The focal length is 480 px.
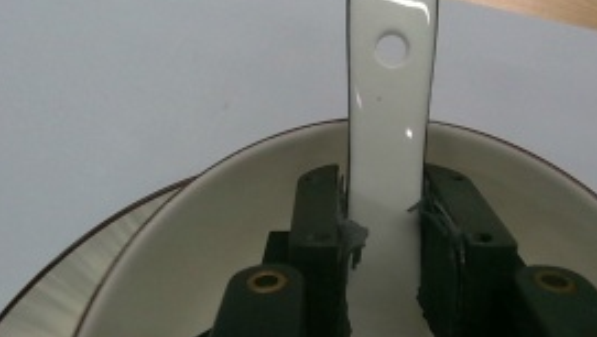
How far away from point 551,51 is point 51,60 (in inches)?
8.43

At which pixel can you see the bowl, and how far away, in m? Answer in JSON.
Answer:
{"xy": [556, 212], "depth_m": 0.099}

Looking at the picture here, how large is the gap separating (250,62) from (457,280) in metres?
0.155

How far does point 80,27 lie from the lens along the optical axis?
221 mm

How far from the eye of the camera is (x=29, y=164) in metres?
0.189

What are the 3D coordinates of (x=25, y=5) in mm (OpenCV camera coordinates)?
(-123, -74, 229)

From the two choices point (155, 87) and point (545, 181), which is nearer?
point (545, 181)

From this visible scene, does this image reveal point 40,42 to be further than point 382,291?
Yes

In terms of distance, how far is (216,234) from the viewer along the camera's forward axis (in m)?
0.091

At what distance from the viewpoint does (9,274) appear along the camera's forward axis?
0.169 m

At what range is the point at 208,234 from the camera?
97 millimetres

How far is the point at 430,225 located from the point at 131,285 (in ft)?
0.183

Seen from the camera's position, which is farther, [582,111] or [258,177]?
[582,111]

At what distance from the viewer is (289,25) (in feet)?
0.707

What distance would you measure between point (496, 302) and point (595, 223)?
38 mm

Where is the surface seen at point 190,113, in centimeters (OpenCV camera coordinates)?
(-4.3, -2.2, 19.6)

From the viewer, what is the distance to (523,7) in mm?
242

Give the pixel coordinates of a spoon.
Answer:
(391, 113)

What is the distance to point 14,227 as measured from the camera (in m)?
0.177
